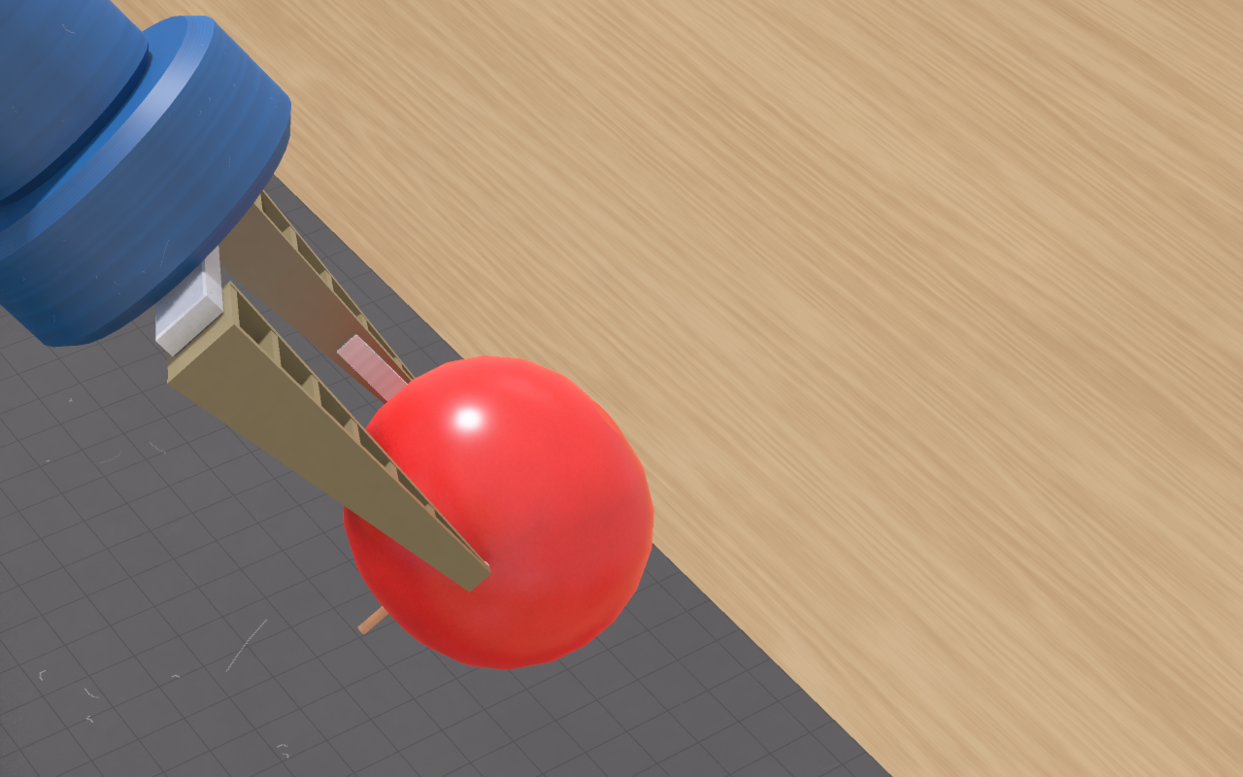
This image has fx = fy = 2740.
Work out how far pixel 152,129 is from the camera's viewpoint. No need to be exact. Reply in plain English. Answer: Estimated at 58 cm.
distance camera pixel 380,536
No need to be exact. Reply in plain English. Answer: It's roughly 64 cm from the lens.
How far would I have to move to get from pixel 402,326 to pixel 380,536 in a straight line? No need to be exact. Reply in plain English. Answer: Around 37 cm.
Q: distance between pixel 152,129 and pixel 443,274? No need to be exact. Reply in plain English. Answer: Best guess: 195 cm.
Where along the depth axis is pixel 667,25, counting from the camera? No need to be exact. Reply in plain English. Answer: It's roughly 288 cm from the lens.
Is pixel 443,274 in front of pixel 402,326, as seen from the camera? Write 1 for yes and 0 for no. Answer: 0
